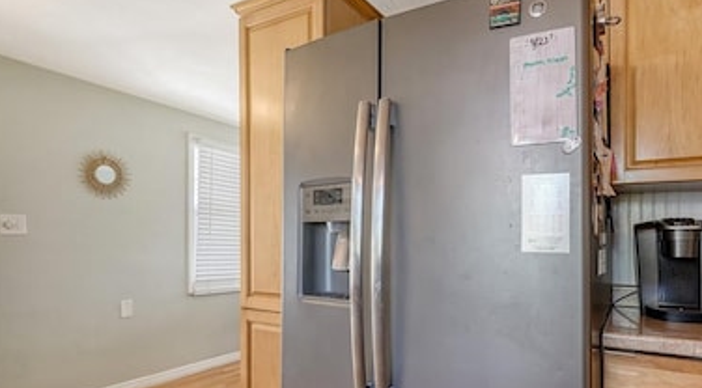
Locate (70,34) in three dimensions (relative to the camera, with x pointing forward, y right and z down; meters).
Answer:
(2.67, -1.49, -0.83)

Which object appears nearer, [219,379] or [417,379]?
[417,379]

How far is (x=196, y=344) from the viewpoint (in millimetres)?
3780

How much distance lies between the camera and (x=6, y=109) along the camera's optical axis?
2983 mm

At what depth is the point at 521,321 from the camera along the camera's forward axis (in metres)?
0.90

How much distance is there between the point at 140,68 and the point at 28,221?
1.20 m

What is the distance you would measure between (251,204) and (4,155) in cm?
193

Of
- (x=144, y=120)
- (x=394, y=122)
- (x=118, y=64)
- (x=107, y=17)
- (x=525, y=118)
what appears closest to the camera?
(x=525, y=118)

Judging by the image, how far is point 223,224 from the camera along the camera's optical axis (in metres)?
4.14

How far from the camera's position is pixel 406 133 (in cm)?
112

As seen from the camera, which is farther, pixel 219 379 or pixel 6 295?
pixel 219 379

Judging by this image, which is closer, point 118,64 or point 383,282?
point 383,282

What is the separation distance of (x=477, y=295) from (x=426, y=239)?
0.61ft

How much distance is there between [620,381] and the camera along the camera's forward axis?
38.7 inches

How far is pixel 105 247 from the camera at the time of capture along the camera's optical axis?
3335 millimetres

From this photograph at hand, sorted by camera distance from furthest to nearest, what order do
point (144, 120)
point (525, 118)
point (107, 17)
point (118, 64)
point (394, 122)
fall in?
point (144, 120) → point (118, 64) → point (107, 17) → point (394, 122) → point (525, 118)

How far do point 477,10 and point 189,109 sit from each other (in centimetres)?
331

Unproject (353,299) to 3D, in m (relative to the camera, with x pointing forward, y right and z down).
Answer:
(1.09, 0.02, 0.28)

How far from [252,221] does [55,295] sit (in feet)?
6.44

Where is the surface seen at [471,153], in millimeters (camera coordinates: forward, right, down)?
(1016, 297, -92)

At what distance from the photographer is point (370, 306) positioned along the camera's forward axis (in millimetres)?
1067

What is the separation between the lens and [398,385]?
1.04 m

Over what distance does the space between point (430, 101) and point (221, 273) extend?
11.2ft
